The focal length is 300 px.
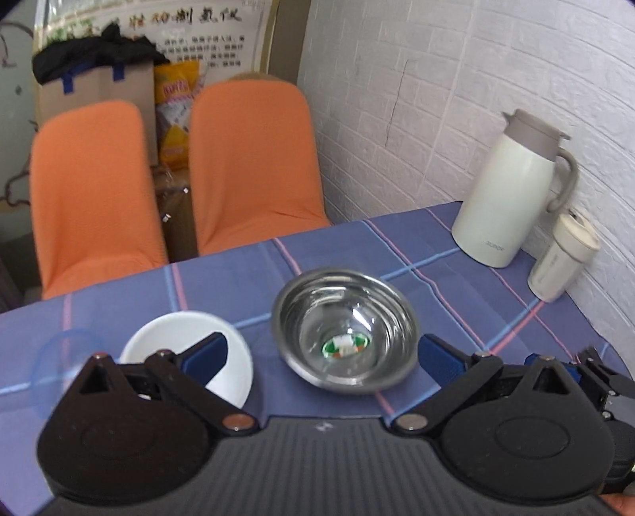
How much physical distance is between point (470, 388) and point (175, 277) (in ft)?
1.115

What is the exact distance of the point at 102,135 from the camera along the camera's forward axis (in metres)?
0.483

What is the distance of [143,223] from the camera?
1.971 ft

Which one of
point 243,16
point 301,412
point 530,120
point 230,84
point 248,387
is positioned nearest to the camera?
point 248,387

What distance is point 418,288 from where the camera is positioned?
38.0cm

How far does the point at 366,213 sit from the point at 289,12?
87.2 centimetres

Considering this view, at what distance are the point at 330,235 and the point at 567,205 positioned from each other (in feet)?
1.335

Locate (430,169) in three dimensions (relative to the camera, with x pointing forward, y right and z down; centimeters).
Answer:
(65.4, 24.8, -22.6)

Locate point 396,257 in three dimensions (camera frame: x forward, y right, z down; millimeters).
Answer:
(422, 100, -10)

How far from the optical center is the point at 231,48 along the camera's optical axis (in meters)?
0.858

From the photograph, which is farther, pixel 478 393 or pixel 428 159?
pixel 428 159

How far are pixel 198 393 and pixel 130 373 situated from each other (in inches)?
1.20

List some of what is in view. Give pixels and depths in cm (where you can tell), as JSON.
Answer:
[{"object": "white bowl", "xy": [173, 332], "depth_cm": 23.5}, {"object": "steel bowl", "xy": [345, 345], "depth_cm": 29.0}, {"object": "translucent blue bowl", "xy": [65, 353]}]

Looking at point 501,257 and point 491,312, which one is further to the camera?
point 501,257

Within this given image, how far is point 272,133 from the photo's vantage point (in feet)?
2.430

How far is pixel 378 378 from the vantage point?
0.238 meters

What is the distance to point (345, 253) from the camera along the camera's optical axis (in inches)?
16.15

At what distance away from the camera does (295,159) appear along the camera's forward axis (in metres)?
0.803
